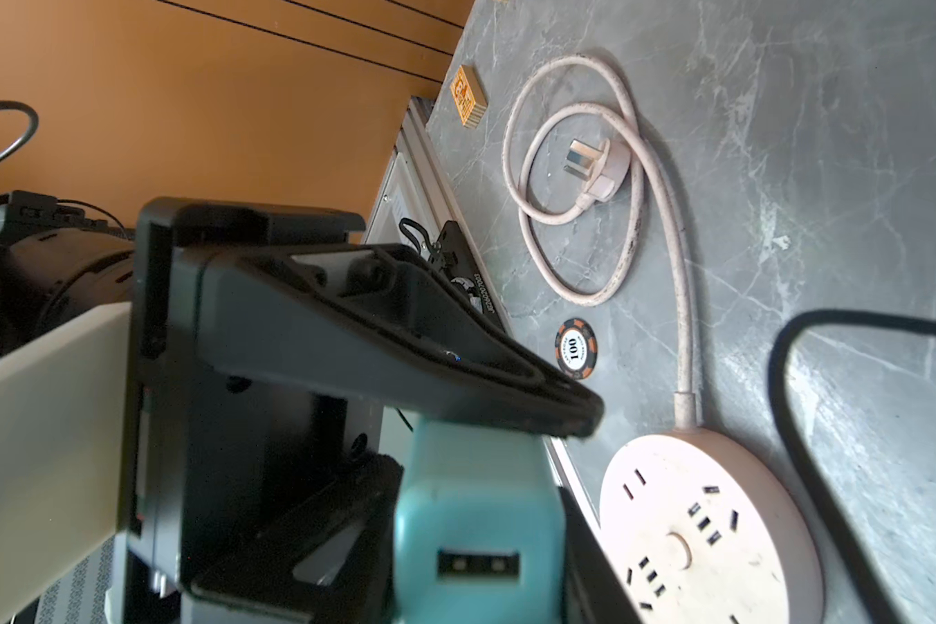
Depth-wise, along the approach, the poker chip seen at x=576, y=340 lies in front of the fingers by 0.21 m.
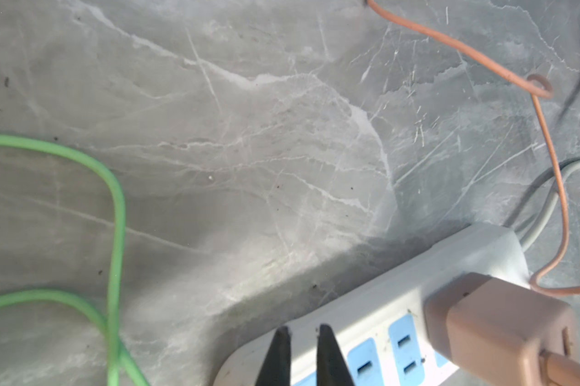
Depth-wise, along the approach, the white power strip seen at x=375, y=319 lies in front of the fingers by 0.04 m.
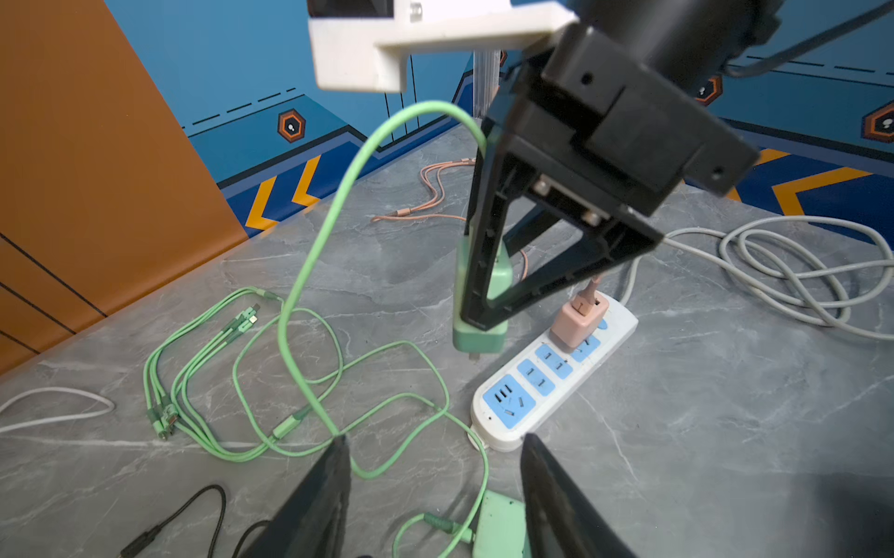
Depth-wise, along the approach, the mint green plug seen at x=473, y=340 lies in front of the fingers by 0.06 m.
